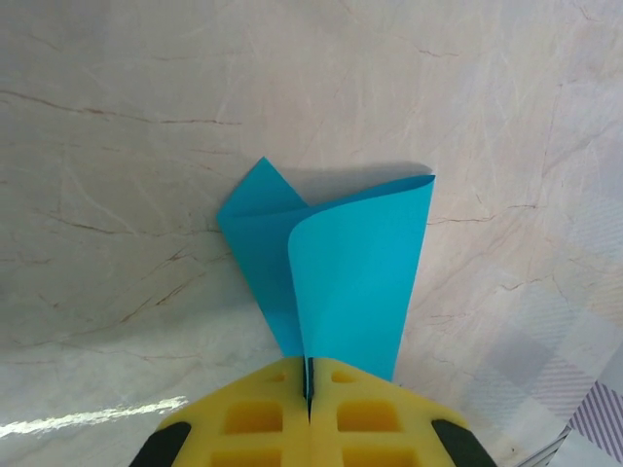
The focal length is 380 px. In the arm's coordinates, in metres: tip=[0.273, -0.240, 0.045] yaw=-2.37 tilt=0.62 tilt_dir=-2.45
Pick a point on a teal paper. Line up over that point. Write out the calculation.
Teal paper: pixel (329, 268)
Where the gripper would land: (254, 317)
Error right in the picture ≈ 0.025 m
Error up in the picture ≈ 0.010 m
Picture right, in the arm's axes = (cos(yaw), sin(yaw)) = (cos(-2.37), sin(-2.37)) = (-0.717, -0.697)
Picture up, in the arm's axes = (-sin(yaw), cos(yaw)) = (0.697, -0.717)
Move = error right × picture right + error up × picture up = 0.025 × (-0.717, -0.697) + 0.010 × (0.697, -0.717) = (-0.011, -0.025) m
New position = tip + move = (0.273, -0.240) + (-0.011, -0.025) = (0.262, -0.265) m
Distance to move = √((-0.011)² + (-0.025)²) = 0.027 m
Lined up before moving (within 0.02 m)? 0.027 ≥ 0.02, so no
